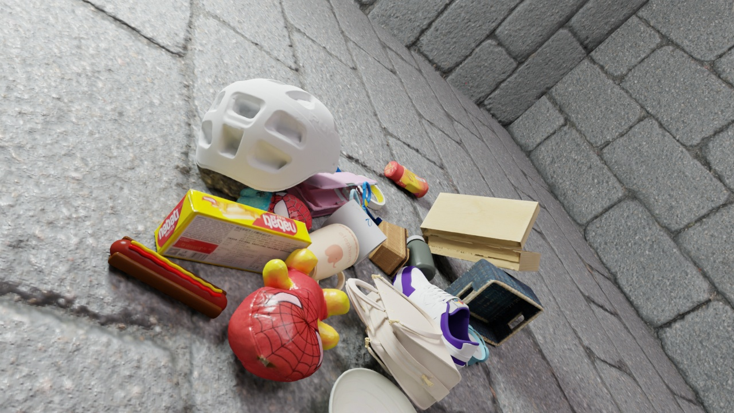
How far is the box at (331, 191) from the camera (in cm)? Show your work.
Endpoints: (312, 216), (375, 180)
Actual span ~ 14.9 cm
Apparent span = sqrt((375 - 312)**2 + (216 - 180)**2) = 73 px
Focal length ~ 530 px
Depth = focal length * actual span / apparent span = 530 * 14.9 / 73 = 108.2 cm
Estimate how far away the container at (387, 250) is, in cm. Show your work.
Endpoints: (402, 227), (387, 275)
Actual span ~ 10.5 cm
Apparent span = sqrt((402 - 387)**2 + (275 - 227)**2) = 50 px
Depth = focal length * actual span / apparent span = 530 * 10.5 / 50 = 111.3 cm
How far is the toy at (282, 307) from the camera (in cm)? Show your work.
Endpoints: (317, 259), (245, 368)
Actual span ~ 17.3 cm
Apparent span = sqrt((317 - 245)**2 + (368 - 259)**2) = 131 px
Depth = focal length * actual span / apparent span = 530 * 17.3 / 131 = 70.0 cm
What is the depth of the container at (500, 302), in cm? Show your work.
Endpoints: (468, 269), (520, 330)
Actual span ~ 17.3 cm
Apparent span = sqrt((520 - 468)**2 + (330 - 269)**2) = 80 px
Depth = focal length * actual span / apparent span = 530 * 17.3 / 80 = 114.6 cm
